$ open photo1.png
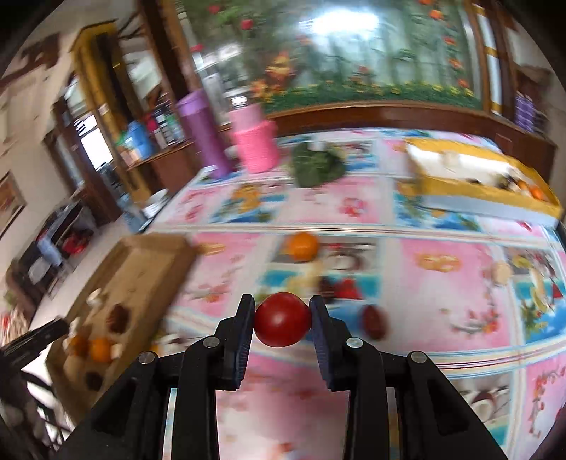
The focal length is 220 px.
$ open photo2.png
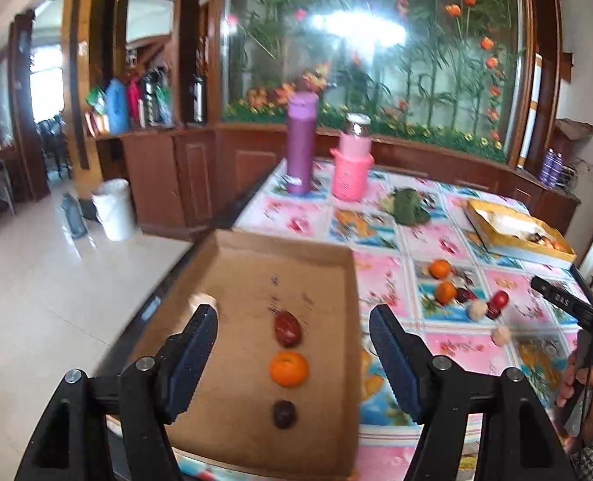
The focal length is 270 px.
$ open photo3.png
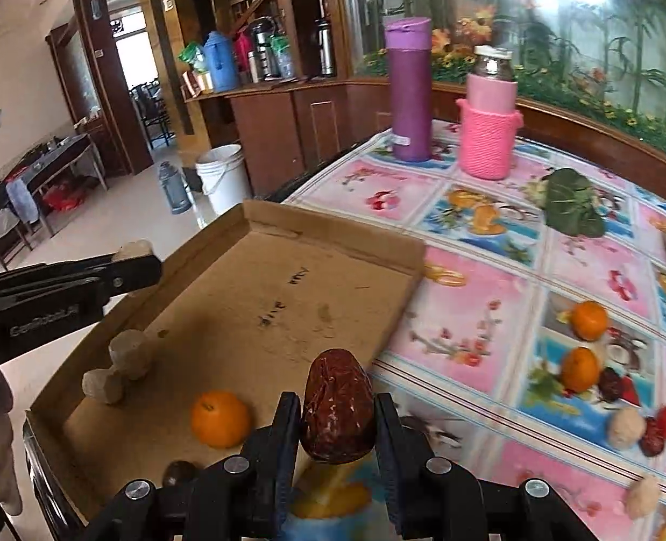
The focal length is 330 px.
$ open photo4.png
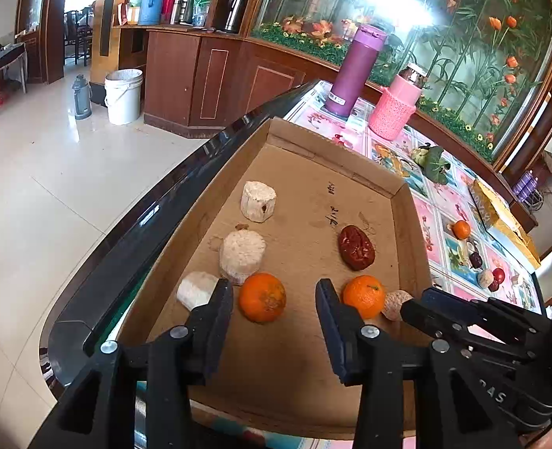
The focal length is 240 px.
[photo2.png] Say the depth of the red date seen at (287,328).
0.269 meters
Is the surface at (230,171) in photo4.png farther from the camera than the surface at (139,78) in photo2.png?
No
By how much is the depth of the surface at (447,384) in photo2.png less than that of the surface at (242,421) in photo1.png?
0.066 meters
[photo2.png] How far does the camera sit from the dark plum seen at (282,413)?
0.194 meters
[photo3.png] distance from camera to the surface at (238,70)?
1.550 meters
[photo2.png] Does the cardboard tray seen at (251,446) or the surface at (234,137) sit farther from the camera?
The surface at (234,137)
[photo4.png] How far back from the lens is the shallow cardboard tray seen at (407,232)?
0.254 meters
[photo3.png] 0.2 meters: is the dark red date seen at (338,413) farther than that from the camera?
No
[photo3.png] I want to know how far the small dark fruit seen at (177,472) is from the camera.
0.145 meters
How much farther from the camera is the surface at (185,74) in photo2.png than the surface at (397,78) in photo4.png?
0.906 meters
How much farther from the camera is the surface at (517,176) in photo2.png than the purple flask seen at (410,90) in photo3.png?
0.773 meters
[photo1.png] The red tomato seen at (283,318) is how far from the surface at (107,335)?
0.284 meters
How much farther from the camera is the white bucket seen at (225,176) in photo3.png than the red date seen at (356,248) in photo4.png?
1.597 meters
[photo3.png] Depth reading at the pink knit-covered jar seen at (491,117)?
0.353 meters
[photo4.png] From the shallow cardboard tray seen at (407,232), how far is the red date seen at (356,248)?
0.098 meters
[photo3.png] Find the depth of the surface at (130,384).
0.217 meters
